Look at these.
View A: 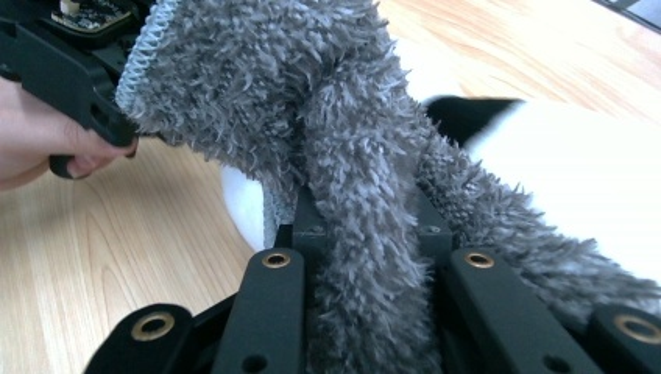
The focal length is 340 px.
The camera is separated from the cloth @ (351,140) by 7.9 centimetres.
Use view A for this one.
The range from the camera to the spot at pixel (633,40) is 28.8 centimetres.
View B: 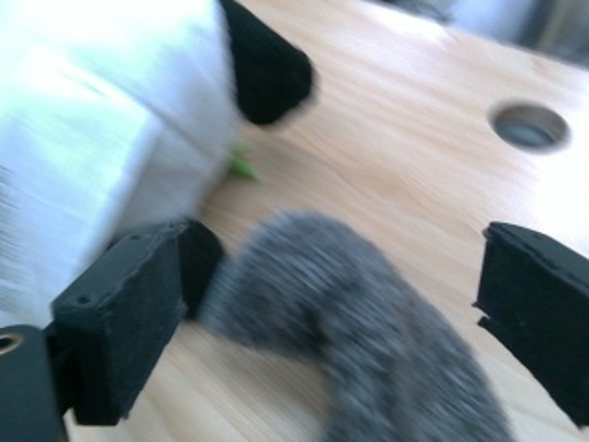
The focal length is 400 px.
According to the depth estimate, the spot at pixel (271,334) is 16.5 centimetres from the camera.
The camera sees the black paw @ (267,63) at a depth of 19.3 centimetres.
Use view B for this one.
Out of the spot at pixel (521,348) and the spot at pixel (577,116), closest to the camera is the spot at pixel (521,348).
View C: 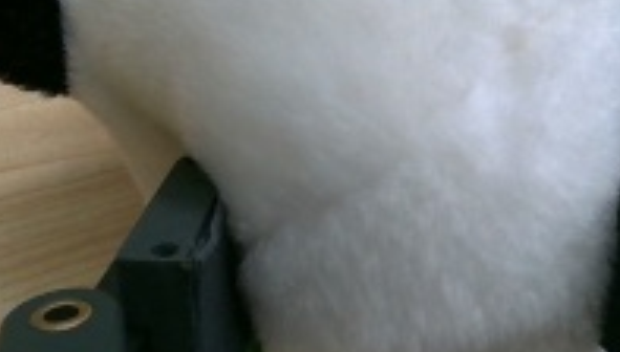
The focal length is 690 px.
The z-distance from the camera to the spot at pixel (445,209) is 8.9 centimetres.
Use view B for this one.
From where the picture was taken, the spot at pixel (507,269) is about 8.6 centimetres away.
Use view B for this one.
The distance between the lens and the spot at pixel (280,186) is 24.9 centimetres.
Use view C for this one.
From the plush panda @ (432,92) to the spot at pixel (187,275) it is 3.8 centimetres.
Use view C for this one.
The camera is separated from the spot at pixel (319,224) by 8.4 centimetres.
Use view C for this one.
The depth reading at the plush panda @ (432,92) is 8.6 centimetres.
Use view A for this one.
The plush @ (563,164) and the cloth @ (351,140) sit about 22.6 centimetres from each other.
